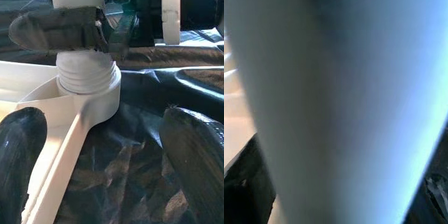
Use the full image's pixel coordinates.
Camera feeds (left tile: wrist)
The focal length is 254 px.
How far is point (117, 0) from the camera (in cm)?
14.6
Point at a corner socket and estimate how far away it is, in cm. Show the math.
Pixel: (89, 92)
Edges: (58, 74), (116, 70)
Size in pixels = √((116 − 58)² + (74 − 70)²) = 58 px
Real size ≈ 4.4 cm
Depth = focal length × real size / size in pixels = 254 × 4.4 / 58 = 19.3 cm
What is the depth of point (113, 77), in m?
0.190
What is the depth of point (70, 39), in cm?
13.6
